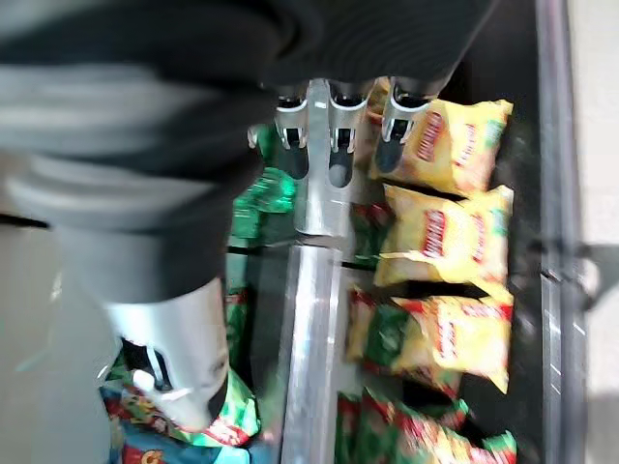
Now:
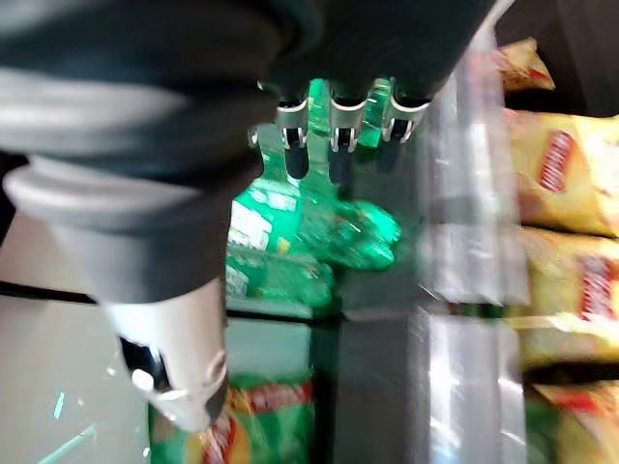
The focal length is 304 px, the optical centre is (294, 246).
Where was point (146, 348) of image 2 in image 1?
on the gripper
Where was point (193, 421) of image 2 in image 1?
on the gripper
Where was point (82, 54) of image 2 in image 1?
on the gripper
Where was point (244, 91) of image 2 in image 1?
on the gripper
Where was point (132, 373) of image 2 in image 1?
on the gripper
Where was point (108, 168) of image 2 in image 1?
on the gripper
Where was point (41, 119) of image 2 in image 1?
on the gripper
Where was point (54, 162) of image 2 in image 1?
on the gripper
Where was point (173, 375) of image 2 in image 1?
on the gripper
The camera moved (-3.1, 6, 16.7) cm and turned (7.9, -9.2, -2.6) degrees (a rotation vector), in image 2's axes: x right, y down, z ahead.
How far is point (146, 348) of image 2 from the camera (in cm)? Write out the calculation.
Same point in image 1: it moves with the camera, so can't triangulate
Estimated depth: about 7.0 cm
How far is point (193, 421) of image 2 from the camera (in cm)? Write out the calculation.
Same point in image 1: it moves with the camera, so can't triangulate
Estimated depth: about 8.4 cm
